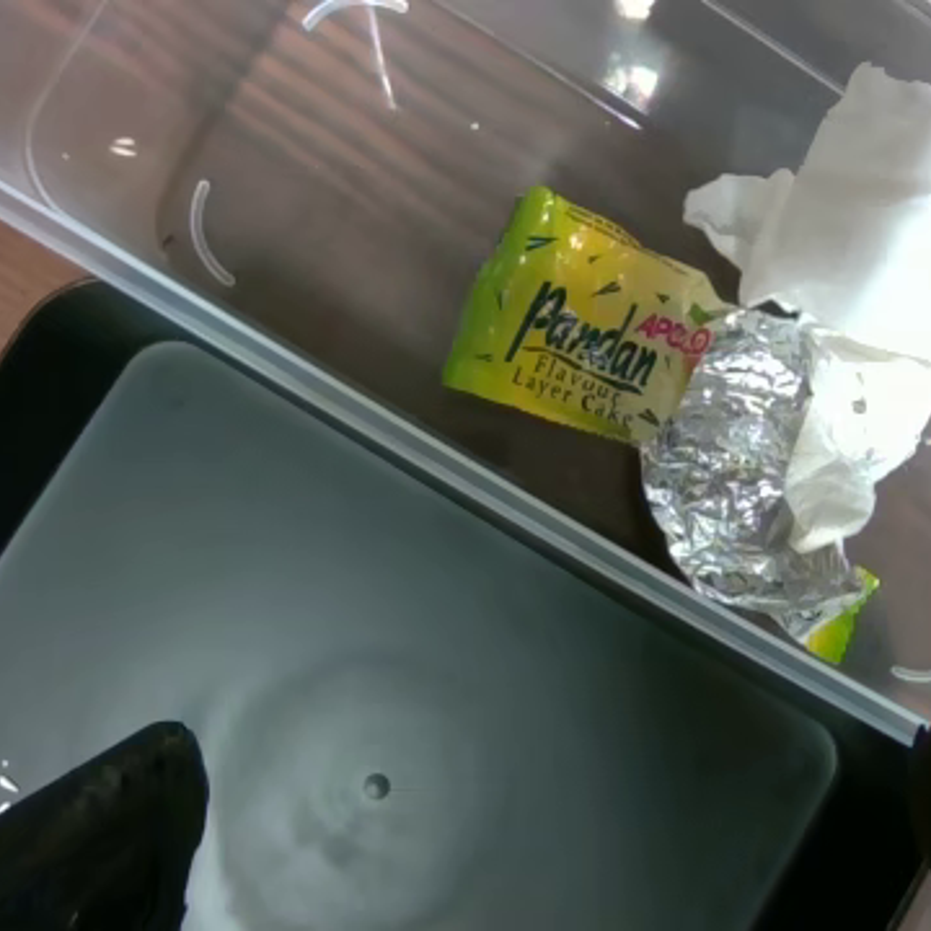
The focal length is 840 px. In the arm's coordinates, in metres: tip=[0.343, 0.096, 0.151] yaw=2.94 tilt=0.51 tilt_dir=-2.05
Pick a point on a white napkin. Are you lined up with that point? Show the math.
White napkin: at (893, 241)
Spot straight below the gripper: (476, 598)
Offset right in the image ≈ 0.094 m
Offset up in the image ≈ 0.092 m
Image right, in the arm's axes = (cos(yaw), sin(yaw)) = (cos(2.94), sin(2.94)) = (-0.980, 0.200)
Image up, in the arm's axes = (-sin(yaw), cos(yaw)) = (-0.200, -0.980)
Move = offset right · image right + offset up · image up = 0.094 · (-0.980, 0.200) + 0.092 · (-0.200, -0.980) = (-0.111, -0.071) m
Target = tip + move = (0.343, 0.096) + (-0.111, -0.071) = (0.232, 0.025) m
Distance to move = √((-0.111)² + (-0.071)²) = 0.132 m
Lined up (within 0.02 m)? 0.132 ≥ 0.02, so no
